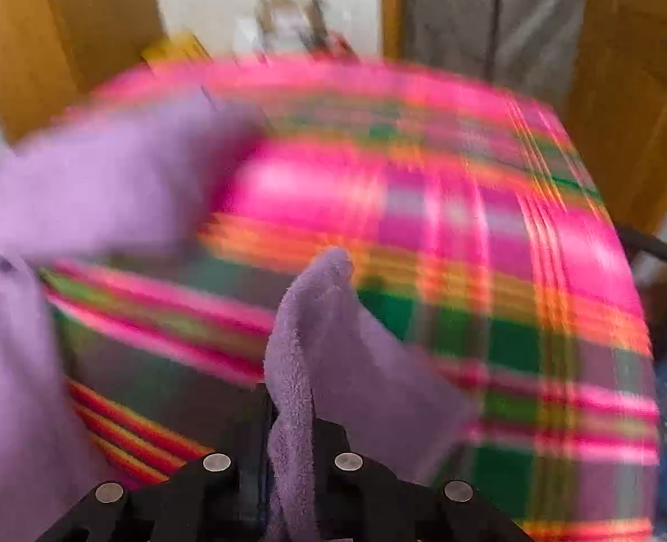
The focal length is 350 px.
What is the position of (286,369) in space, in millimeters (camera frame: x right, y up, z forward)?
(-14, -30, 102)

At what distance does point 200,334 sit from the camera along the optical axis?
0.606 ft

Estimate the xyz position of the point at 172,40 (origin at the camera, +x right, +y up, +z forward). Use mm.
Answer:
(-688, 1091, 1235)

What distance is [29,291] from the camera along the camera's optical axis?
0.201 m

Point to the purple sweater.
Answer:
[305, 321]

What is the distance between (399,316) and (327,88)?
0.372m

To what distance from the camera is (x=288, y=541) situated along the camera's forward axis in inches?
2.65

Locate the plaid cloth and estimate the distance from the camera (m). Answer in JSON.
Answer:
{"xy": [487, 230], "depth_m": 0.236}

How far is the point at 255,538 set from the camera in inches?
2.36

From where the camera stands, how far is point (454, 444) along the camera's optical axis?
14.2 cm

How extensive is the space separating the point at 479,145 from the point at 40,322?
42.0 centimetres

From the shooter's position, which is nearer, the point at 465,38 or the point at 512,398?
the point at 512,398

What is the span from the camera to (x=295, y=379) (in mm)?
99

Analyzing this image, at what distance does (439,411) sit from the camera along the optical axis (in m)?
0.153

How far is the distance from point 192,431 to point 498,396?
0.505 ft

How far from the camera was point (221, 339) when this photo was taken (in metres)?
0.183

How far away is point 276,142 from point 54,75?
1173mm

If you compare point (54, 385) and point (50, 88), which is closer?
point (54, 385)

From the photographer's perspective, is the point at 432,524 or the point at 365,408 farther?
the point at 365,408
